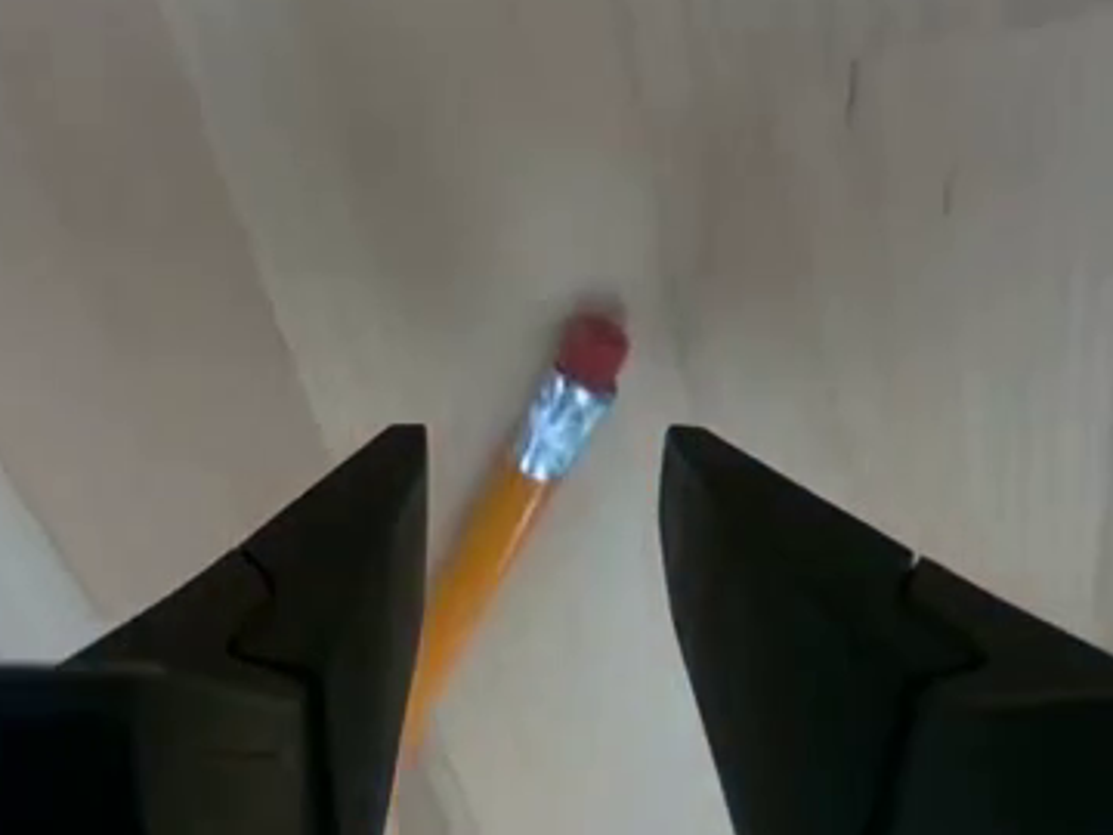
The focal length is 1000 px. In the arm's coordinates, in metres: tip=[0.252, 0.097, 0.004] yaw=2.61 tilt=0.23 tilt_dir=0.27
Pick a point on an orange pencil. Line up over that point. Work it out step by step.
Orange pencil: pixel (524, 490)
Going straight down, the gripper lands at: (557, 413)
Offset right in the image ≈ -0.003 m
Offset up in the image ≈ -0.012 m
Image right, in the arm's axes = (cos(yaw), sin(yaw)) = (cos(2.61), sin(2.61)) = (-0.862, 0.507)
Image up, in the arm's axes = (-sin(yaw), cos(yaw)) = (-0.507, -0.862)
Move = offset right × image right + offset up × image up = -0.003 × (-0.862, 0.507) + (-0.012) × (-0.507, -0.862) = (0.009, 0.009) m
New position = tip + move = (0.252, 0.097) + (0.009, 0.009) = (0.261, 0.106) m
Distance to move = √(0.009² + 0.009²) = 0.013 m
Already lined up (within 0.02 m)? 0.013 < 0.02, so yes
